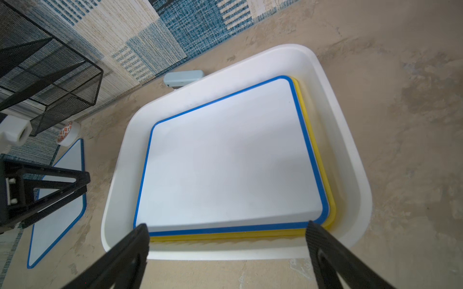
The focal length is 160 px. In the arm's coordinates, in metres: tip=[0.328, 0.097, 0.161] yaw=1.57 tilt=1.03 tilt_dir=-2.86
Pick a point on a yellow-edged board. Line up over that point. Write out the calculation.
Yellow-edged board: pixel (314, 140)
Where the gripper would land: (274, 237)
Error right in the image ≈ 0.069 m
Error up in the image ≈ 0.109 m
Image right, in the arm's axes = (cos(yaw), sin(yaw)) = (cos(1.57), sin(1.57)) = (0.001, 1.000)
Image up, in the arm's axes = (-sin(yaw), cos(yaw)) = (-1.000, 0.001)
Move = error right × image right + error up × image up = 0.069 × (0.001, 1.000) + 0.109 × (-1.000, 0.001) = (-0.109, 0.069) m
New position = tip + move = (0.328, 0.097) + (-0.109, 0.069) = (0.219, 0.166) m
Length of the move = √((-0.109)² + 0.069²) = 0.129 m
Lined up before the move (within 0.02 m)? 0.129 ≥ 0.02, so no
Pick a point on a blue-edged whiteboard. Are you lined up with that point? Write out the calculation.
Blue-edged whiteboard: pixel (230, 160)
Where the gripper would land: (274, 237)
Error right in the image ≈ -0.055 m
Error up in the image ≈ 0.102 m
Image right, in the arm's axes = (cos(yaw), sin(yaw)) = (cos(1.57), sin(1.57)) = (0.001, 1.000)
Image up, in the arm's axes = (-sin(yaw), cos(yaw)) = (-1.000, 0.001)
Move = error right × image right + error up × image up = -0.055 × (0.001, 1.000) + 0.102 × (-1.000, 0.001) = (-0.102, -0.055) m
New position = tip + move = (0.328, 0.097) + (-0.102, -0.055) = (0.226, 0.042) m
Length of the move = √((-0.102)² + (-0.055)²) = 0.116 m
Lined up (within 0.02 m)? 0.116 ≥ 0.02, so no
